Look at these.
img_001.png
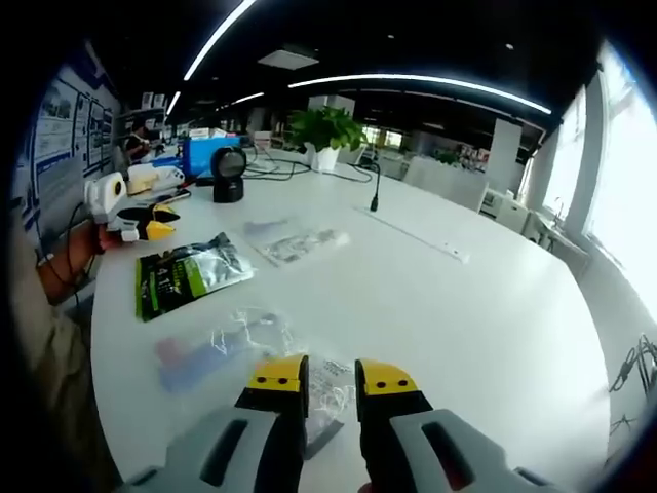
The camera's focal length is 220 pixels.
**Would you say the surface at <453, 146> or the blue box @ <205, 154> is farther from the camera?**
The surface at <453, 146>

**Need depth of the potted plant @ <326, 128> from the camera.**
Approx. 81.0 cm

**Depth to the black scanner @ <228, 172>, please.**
Approx. 43.0 cm

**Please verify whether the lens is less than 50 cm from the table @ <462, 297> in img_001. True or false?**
True

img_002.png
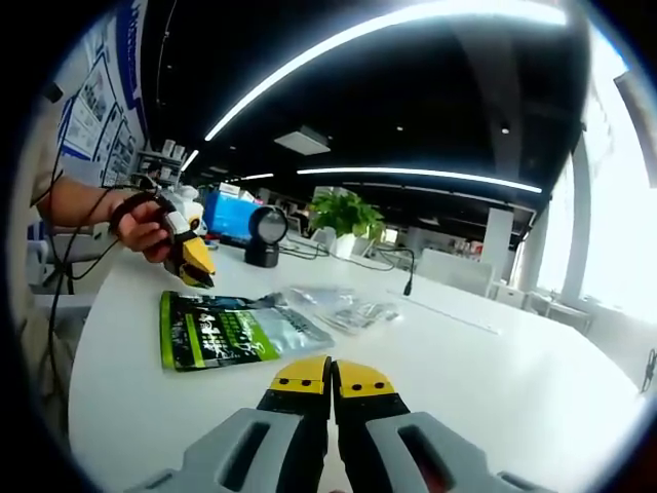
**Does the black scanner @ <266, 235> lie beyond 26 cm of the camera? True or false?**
True

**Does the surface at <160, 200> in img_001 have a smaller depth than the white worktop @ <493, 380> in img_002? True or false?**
False

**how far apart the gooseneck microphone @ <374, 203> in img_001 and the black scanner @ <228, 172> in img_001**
Approx. 36.2 cm

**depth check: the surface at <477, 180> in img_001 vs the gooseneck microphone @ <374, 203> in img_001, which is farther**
The surface at <477, 180> in img_001

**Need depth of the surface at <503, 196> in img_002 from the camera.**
Approx. 373.0 cm

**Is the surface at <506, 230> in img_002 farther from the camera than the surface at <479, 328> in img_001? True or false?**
True

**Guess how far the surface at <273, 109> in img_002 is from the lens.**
Approx. 307.2 cm

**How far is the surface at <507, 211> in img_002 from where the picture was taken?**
Approx. 410.4 cm

